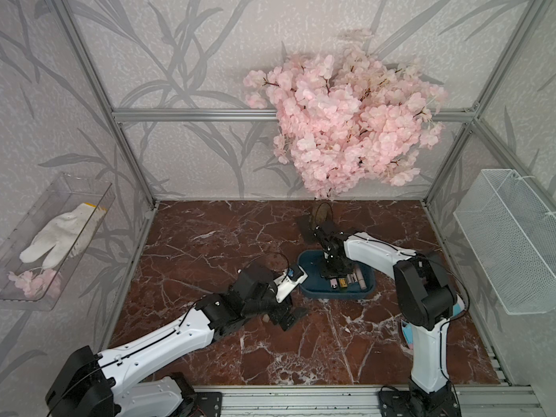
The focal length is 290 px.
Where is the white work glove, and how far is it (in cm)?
(63, 238), 68.3 cm
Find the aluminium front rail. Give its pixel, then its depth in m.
(496, 406), 0.768 m
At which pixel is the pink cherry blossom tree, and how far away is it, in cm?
(351, 117), 61.8 cm
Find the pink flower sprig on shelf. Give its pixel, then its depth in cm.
(48, 285), 56.9 cm
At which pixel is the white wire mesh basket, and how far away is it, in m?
(537, 270), 0.616 m
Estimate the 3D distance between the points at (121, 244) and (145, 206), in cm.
22.9
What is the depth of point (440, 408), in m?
0.695
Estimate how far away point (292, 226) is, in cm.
114.7
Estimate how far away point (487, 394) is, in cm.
78.6
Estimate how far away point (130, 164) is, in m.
1.084
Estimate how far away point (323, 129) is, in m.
0.724
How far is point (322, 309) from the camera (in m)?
0.925
